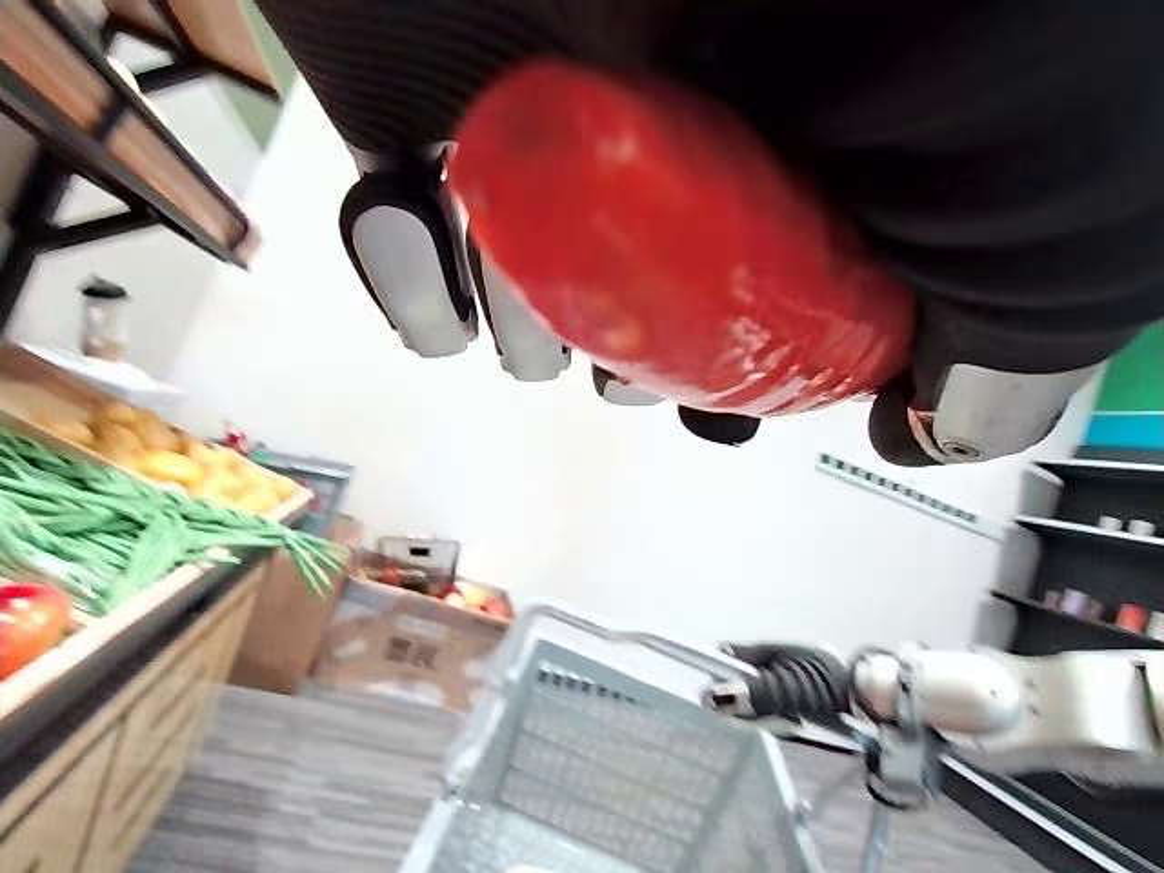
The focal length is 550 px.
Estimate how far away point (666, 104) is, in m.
0.052
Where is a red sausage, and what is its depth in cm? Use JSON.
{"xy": [682, 246], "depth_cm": 5.5}
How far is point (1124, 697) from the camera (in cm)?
33.1
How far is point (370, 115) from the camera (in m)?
0.072
